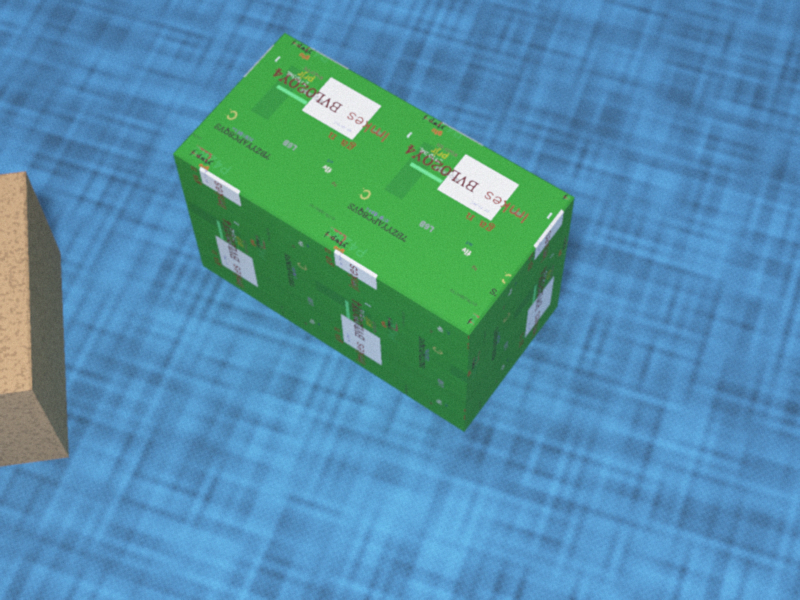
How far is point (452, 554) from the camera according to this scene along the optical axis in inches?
20.44

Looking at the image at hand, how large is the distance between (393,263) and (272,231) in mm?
47

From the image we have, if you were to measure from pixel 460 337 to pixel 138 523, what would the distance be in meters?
0.137

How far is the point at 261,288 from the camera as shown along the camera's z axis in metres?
0.554

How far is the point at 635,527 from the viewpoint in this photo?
0.523m

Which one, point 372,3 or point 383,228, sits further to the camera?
point 372,3

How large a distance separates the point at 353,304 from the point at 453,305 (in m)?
0.047

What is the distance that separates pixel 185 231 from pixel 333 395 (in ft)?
0.298

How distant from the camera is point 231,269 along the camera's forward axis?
0.558 metres

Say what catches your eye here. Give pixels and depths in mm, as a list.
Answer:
- box (375, 227): 491 mm

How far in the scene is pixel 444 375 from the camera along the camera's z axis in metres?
0.510

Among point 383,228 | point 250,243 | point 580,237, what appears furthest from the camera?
point 580,237

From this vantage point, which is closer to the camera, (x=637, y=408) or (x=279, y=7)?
(x=637, y=408)

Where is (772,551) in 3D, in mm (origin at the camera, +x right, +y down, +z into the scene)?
(127, 86, 518)

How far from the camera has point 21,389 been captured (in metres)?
0.487

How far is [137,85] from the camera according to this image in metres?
0.615

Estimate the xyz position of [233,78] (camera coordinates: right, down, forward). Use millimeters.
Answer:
(-68, -90, 616)

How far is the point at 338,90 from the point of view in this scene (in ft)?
1.696
